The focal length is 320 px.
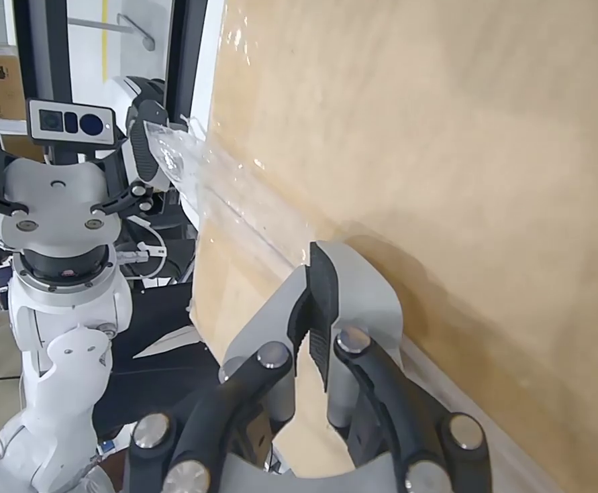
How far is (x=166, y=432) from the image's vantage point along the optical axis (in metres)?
0.068

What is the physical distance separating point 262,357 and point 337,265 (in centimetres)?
3.3

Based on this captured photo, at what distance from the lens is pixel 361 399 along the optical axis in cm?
7.4

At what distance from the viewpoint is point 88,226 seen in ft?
0.769

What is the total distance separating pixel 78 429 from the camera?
0.406 metres

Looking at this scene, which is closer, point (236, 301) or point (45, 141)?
point (236, 301)

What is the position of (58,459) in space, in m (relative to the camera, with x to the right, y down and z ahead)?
(-0.312, 0.277, 0.418)

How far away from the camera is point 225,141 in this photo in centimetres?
15.9

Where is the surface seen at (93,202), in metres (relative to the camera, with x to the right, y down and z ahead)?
(-0.141, -0.028, 0.228)

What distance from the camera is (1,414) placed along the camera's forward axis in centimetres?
60.9

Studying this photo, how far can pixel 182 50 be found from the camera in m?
0.805

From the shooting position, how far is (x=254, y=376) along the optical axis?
0.257 feet

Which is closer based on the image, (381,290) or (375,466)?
(375,466)

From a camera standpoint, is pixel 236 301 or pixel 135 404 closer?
pixel 236 301

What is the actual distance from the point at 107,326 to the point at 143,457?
309 mm

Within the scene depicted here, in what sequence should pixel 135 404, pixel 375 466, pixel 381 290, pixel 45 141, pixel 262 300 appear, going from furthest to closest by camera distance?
1. pixel 135 404
2. pixel 45 141
3. pixel 262 300
4. pixel 381 290
5. pixel 375 466

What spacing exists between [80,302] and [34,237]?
79 millimetres

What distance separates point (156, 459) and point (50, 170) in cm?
23.0

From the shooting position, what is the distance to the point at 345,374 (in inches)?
3.01

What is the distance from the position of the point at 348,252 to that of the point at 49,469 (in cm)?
54.7

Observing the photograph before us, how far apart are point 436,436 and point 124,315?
352mm

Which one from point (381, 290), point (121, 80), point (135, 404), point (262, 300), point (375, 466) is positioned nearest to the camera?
point (375, 466)

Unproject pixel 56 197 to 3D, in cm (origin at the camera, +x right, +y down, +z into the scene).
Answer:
(-16.0, -3.1, 22.0)
